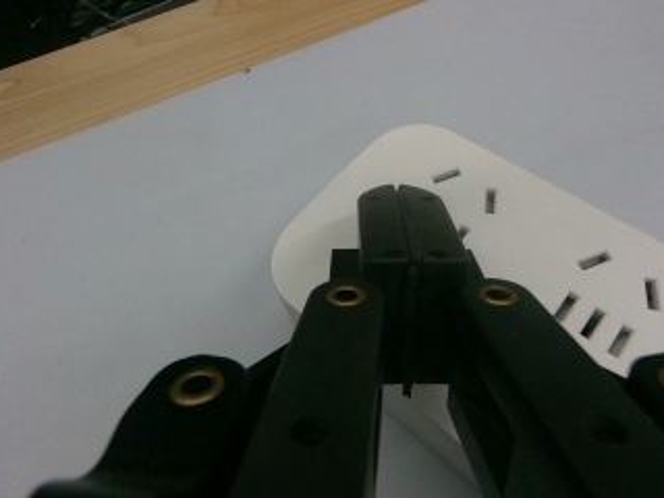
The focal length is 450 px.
| the surface at (567, 115) z-depth | 163 mm |
| the surface at (538, 191) distance from lens | 112 mm |
| lens-to-power strip near (588, 281) distance | 99 mm |
| sensor-to-surface at (428, 328) distance | 82 mm |
